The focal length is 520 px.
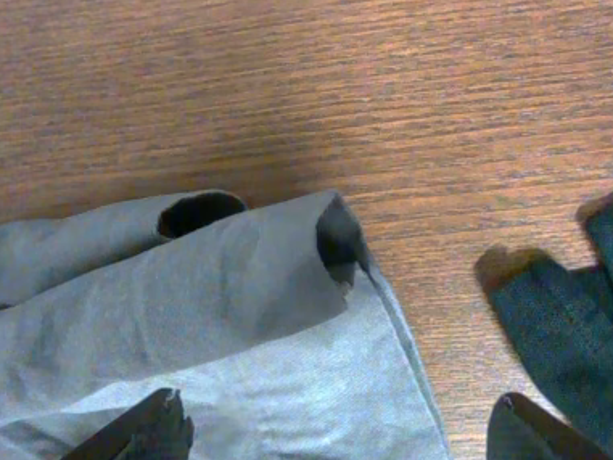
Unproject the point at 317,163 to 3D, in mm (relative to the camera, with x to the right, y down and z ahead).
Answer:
(4, -23, 178)

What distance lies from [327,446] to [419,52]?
5.19 inches

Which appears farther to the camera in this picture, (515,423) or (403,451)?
(403,451)

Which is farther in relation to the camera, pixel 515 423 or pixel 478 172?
pixel 478 172

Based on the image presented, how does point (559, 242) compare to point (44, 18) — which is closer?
point (559, 242)

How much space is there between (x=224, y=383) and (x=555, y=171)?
0.127 metres

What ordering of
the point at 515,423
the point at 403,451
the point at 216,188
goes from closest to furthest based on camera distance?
the point at 515,423 → the point at 403,451 → the point at 216,188

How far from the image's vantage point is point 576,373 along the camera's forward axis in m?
0.158

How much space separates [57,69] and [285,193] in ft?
0.317

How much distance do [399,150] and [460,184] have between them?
23 millimetres

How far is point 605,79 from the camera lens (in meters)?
0.162

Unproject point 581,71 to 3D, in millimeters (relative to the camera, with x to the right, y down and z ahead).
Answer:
(89, -51, 163)

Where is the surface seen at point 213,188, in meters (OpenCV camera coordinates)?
(-0.032, -0.014, 0.184)

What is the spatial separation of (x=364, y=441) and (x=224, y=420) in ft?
0.152

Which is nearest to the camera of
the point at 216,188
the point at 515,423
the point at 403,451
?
the point at 515,423

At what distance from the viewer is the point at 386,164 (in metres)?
0.174

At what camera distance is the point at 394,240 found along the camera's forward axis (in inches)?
6.81

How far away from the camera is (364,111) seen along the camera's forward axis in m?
0.175

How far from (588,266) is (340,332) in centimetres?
8.2

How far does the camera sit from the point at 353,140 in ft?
0.576

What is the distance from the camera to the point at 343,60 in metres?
0.176

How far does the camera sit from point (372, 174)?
174 millimetres

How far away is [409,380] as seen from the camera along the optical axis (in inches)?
6.23
